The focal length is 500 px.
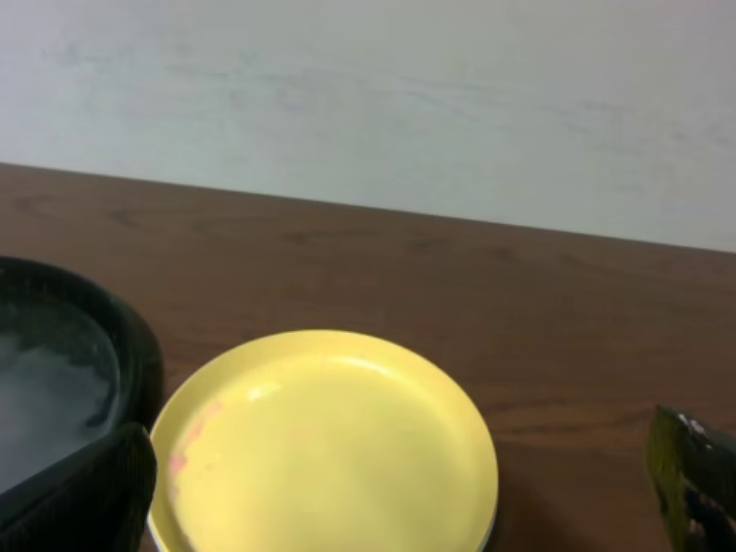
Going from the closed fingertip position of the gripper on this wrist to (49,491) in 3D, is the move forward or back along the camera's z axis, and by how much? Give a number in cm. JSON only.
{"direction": "back", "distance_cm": 2.4}

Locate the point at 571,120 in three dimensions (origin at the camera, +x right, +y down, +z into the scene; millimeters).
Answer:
(232, -178, 557)

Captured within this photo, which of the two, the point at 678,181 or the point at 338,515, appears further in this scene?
the point at 678,181

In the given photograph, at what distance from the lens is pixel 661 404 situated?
36.4 centimetres

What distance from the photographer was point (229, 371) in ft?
1.036

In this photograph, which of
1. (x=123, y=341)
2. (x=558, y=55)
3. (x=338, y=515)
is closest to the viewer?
(x=338, y=515)

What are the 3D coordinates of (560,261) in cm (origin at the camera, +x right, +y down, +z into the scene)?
(21.9, -1.7, 55.6)

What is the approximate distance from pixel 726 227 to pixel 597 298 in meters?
0.252

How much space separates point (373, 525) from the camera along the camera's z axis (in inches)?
10.21

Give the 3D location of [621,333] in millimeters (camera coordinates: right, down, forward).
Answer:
(230, 52, 441)

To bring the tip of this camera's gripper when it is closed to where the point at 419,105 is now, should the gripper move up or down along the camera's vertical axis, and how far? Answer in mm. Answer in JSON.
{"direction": "up", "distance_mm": 230}

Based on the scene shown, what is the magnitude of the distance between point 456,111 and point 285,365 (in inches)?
14.68

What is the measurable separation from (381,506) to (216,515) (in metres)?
0.085

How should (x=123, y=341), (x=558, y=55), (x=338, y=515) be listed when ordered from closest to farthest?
1. (x=338, y=515)
2. (x=123, y=341)
3. (x=558, y=55)

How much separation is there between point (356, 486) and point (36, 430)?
0.624 feet

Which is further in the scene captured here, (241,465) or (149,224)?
(149,224)

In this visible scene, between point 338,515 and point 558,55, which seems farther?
point 558,55

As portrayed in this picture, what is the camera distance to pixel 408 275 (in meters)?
0.498

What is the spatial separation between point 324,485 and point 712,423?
283 millimetres

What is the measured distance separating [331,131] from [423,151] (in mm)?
112

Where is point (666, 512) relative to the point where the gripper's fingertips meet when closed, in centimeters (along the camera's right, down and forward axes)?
(5.1, 0.9, -0.7)

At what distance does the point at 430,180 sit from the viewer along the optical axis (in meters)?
0.610

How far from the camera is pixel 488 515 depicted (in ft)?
0.825

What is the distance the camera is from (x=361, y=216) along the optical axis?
0.607 meters

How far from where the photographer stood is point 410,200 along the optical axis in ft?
2.050

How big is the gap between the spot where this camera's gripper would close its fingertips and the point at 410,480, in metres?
0.206

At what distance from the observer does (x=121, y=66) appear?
0.575 m
